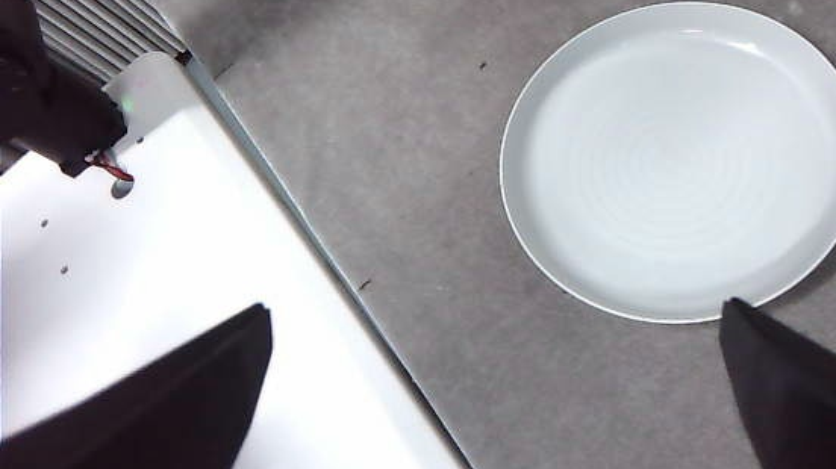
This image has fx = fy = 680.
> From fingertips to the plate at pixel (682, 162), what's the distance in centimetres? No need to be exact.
Approximately 27 cm
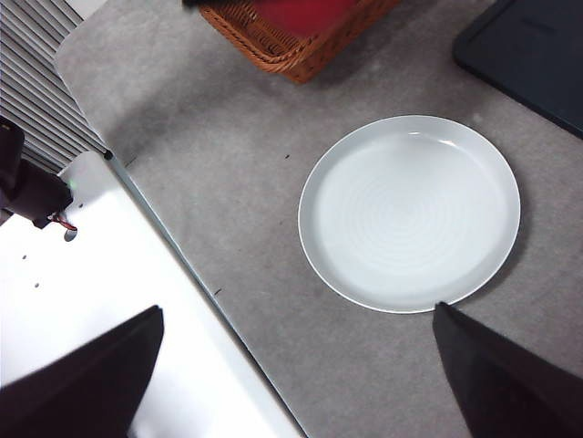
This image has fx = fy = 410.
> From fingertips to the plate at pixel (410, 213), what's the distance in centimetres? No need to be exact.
Approximately 27 cm
